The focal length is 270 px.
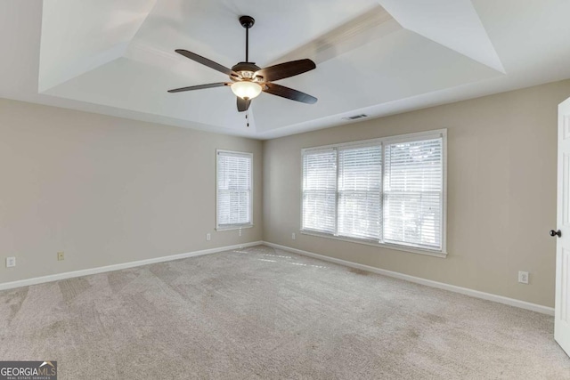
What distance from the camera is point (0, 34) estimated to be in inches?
92.8

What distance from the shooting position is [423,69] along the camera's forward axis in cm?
300

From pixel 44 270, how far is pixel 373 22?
527 centimetres

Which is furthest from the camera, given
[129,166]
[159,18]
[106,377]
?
[129,166]

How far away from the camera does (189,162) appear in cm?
523

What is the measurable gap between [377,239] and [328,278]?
105 centimetres

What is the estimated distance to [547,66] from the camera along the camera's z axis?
8.53 ft

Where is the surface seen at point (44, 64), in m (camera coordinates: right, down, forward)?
(-2.57, -1.34, 2.87)

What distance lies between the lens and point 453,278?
3.61 m

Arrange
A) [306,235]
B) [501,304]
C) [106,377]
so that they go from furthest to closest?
[306,235], [501,304], [106,377]

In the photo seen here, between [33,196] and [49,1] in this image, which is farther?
[33,196]

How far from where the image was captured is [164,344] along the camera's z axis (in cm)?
234

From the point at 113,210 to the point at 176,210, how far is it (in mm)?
1026

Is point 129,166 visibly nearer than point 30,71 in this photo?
No

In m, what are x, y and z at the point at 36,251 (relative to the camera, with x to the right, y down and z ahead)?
(-3.49, 0.86, 3.77)

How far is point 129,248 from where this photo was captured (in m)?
4.55

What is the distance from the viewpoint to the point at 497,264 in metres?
3.27

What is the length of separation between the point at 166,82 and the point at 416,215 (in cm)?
406

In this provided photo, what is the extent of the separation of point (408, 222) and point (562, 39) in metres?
2.54

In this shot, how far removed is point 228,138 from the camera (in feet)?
19.0

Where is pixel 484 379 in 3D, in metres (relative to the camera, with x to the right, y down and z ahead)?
(1.43, 1.36, 1.93)

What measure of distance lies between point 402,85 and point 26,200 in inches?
205

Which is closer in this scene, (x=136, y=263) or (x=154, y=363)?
(x=154, y=363)
